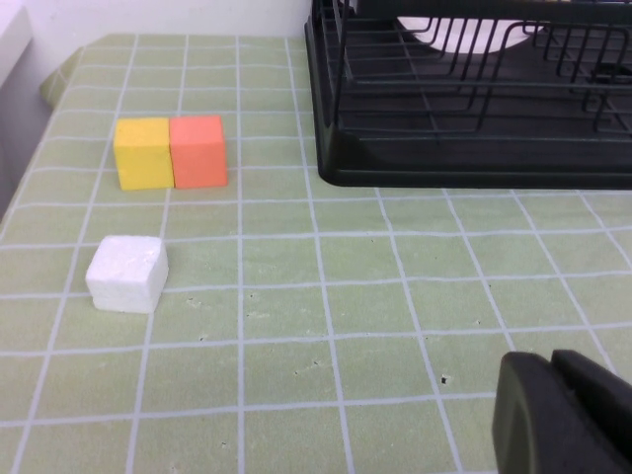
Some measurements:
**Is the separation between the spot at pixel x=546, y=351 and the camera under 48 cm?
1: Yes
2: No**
1

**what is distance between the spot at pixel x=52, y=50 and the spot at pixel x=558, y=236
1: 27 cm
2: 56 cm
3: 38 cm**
2

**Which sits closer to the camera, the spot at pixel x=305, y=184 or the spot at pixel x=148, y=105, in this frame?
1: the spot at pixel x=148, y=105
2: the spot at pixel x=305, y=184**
2

